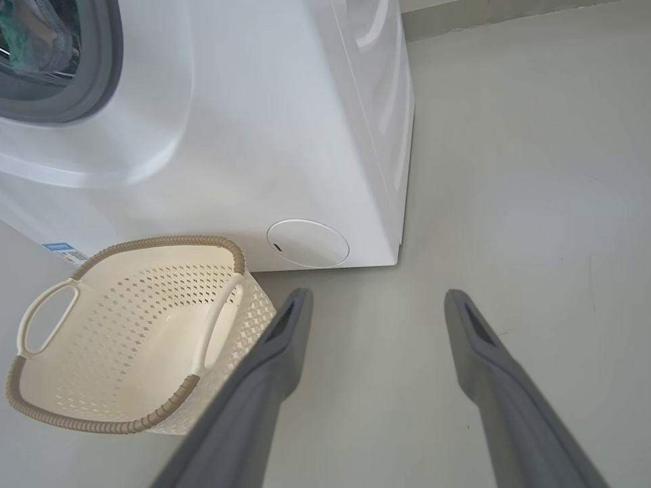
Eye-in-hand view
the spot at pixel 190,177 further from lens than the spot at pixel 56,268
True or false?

false

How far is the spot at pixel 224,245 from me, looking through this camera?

about 418 mm

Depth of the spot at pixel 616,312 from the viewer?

about 321 mm

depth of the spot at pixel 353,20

about 292 mm

